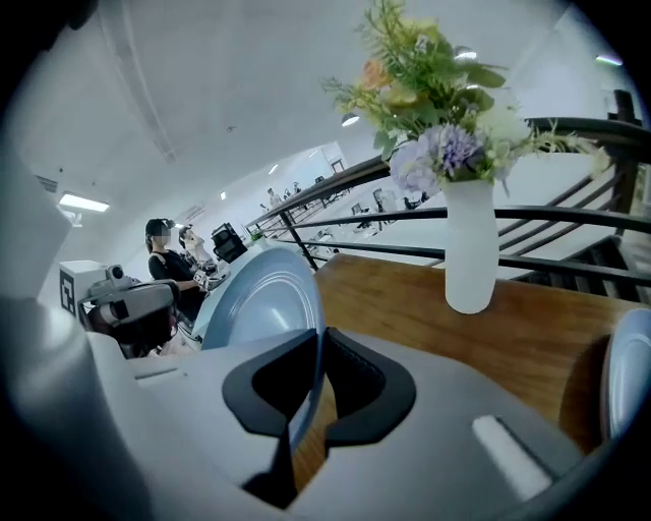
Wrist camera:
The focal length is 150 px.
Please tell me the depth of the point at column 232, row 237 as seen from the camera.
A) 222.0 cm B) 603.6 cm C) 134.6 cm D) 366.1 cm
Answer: A
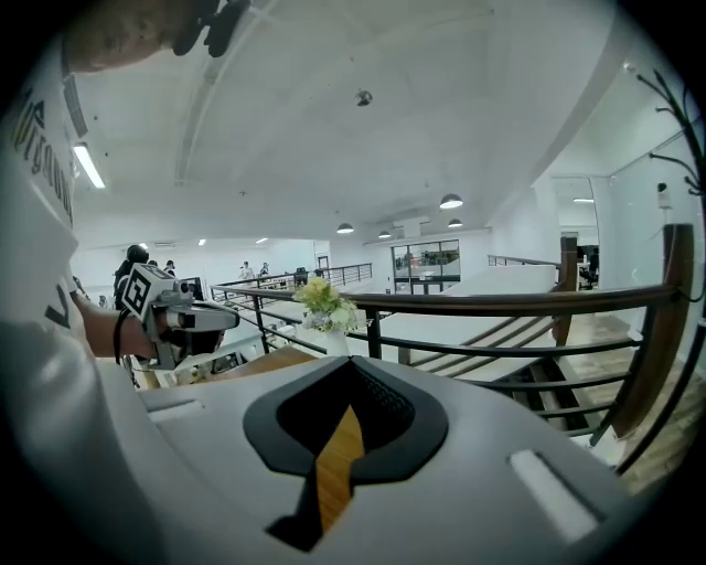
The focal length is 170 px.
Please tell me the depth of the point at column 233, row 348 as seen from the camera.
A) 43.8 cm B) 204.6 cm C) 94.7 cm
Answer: C
